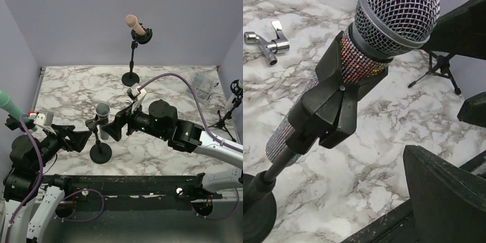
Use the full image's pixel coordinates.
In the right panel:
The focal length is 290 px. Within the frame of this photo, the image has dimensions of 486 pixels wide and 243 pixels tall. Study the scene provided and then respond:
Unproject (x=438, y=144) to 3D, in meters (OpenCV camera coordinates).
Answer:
(0.178, 0.057, 0.722)

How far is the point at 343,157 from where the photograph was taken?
21.60 inches

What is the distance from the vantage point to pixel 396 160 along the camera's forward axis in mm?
619

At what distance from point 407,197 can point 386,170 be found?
67mm

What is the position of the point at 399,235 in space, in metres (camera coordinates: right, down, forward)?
(0.063, 0.208, 0.538)

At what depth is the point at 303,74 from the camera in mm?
592

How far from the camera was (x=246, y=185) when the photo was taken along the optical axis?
0.41 meters

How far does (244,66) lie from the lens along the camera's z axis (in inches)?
20.50

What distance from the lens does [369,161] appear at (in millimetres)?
580

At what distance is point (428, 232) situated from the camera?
0.12 metres

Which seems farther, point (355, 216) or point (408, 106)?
point (408, 106)

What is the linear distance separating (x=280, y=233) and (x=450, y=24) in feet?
1.20

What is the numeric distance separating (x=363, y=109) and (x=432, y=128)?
0.20 meters

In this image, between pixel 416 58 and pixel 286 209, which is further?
pixel 416 58

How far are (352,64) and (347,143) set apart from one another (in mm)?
386

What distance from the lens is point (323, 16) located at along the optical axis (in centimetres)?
72.0

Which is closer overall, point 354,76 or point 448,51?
point 354,76
